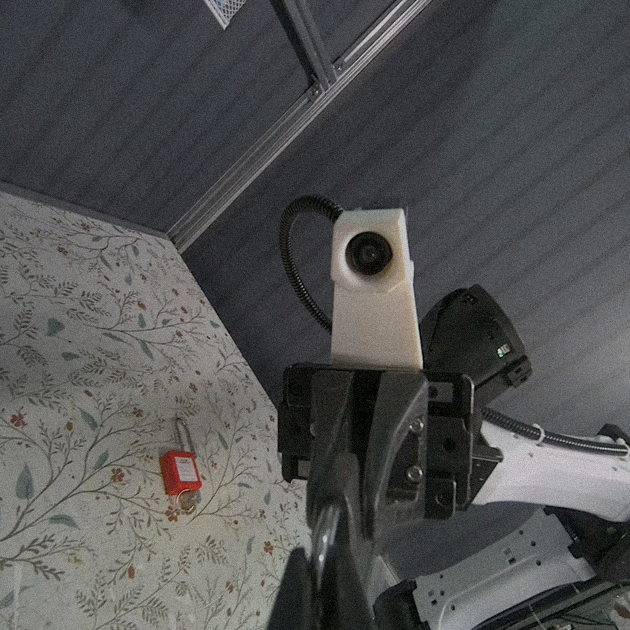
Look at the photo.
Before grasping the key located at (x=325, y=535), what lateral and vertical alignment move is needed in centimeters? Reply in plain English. The move is 0.3cm right and 0.4cm up.
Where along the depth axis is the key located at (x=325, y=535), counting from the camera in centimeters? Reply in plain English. Estimated at 9.9cm.
